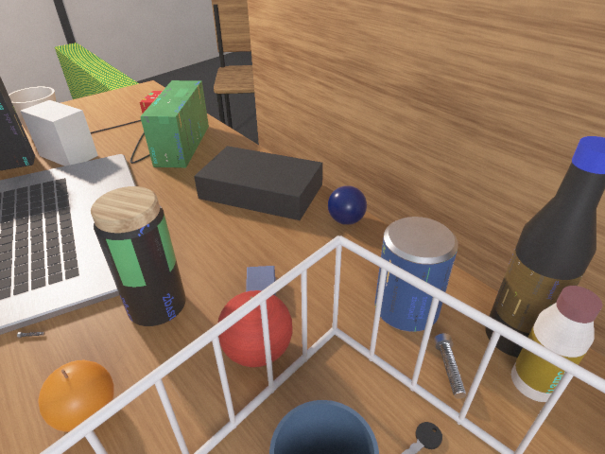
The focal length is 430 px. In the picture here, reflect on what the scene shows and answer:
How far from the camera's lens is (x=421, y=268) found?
414mm

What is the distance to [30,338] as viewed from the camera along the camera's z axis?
476 mm

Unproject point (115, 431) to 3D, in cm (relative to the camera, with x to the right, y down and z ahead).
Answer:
(-17.1, 18.7, 39.2)

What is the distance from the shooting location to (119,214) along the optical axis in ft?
1.318

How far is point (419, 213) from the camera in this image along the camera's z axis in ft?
3.348

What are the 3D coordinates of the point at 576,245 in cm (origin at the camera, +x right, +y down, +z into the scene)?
(23.0, 1.5, 36.0)

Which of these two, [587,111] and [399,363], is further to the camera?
[587,111]

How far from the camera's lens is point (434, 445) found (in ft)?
1.234

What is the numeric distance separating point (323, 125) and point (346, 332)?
79.4 cm

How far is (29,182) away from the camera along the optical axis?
2.342 feet

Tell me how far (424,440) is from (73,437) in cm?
28.2

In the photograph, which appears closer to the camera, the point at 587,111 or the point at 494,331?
the point at 494,331

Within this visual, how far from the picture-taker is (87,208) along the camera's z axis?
651mm

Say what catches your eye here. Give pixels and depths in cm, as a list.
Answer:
- box (260, 182): 64.7 cm
- bolt (450, 364): 42.7 cm
- jar (139, 253): 41.8 cm
- bottle (559, 336): 36.2 cm

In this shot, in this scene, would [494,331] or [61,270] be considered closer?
[494,331]

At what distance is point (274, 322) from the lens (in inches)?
16.19

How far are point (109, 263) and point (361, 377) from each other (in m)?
0.279

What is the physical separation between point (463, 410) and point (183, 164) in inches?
23.21
